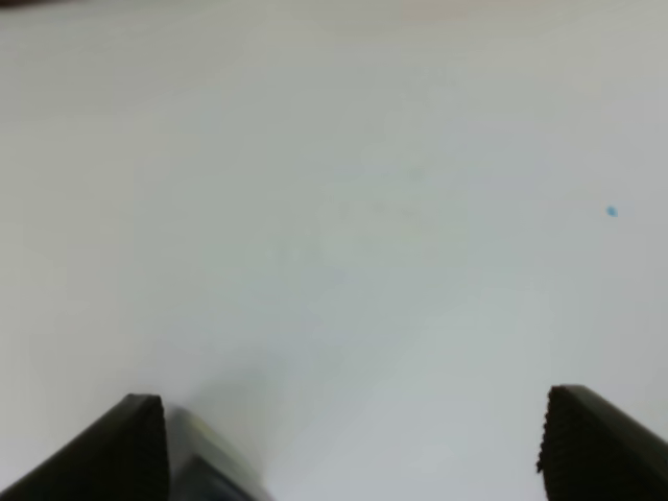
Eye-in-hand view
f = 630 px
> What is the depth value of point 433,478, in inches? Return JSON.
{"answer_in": 14.4}
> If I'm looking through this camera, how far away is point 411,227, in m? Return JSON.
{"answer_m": 0.368}
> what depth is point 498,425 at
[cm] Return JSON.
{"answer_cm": 38.0}
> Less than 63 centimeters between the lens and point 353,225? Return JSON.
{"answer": true}
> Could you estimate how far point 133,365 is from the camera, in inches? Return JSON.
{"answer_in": 12.5}
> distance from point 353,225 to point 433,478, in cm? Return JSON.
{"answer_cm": 15.2}
